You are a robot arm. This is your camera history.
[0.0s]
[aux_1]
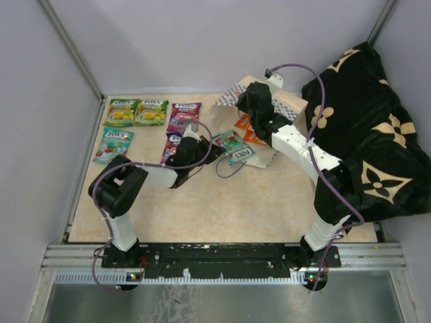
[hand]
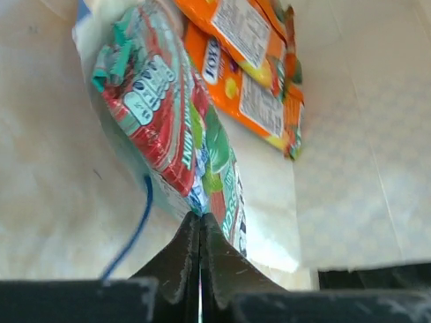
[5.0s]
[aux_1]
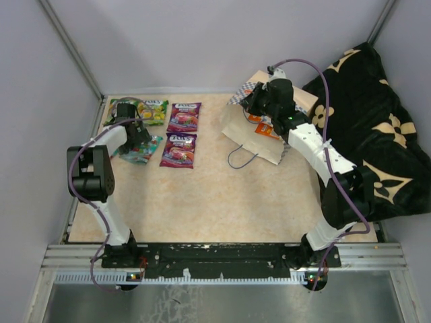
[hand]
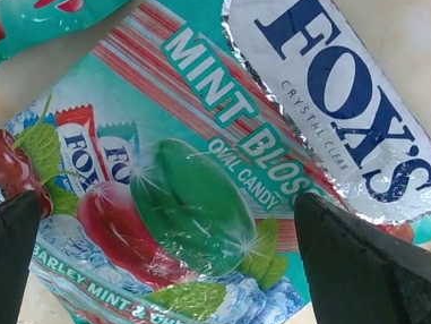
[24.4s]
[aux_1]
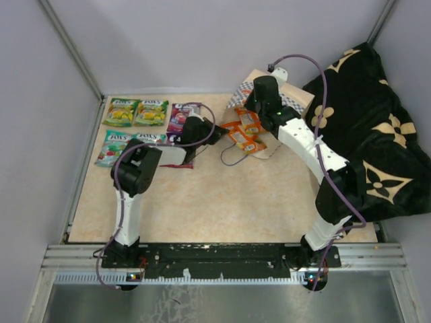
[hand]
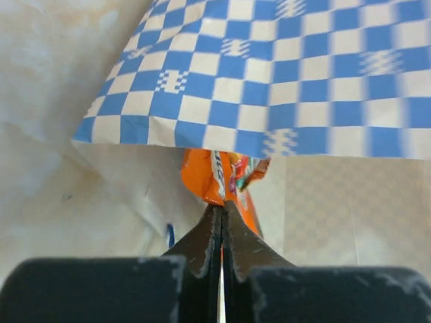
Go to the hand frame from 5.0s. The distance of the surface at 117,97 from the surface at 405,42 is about ten centimetres.
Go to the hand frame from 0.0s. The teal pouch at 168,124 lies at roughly fourteen centimetres from the camera.
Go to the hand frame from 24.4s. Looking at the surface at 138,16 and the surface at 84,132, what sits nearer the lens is the surface at 84,132.
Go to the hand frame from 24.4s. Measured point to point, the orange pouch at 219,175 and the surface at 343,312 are twelve centimetres apart.
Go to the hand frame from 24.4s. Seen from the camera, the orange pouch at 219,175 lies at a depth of fourteen centimetres.
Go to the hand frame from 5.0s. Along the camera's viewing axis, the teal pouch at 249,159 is fourteen centimetres out.
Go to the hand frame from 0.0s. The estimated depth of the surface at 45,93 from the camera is eighteen centimetres.
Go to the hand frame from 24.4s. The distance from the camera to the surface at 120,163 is eighteen centimetres.
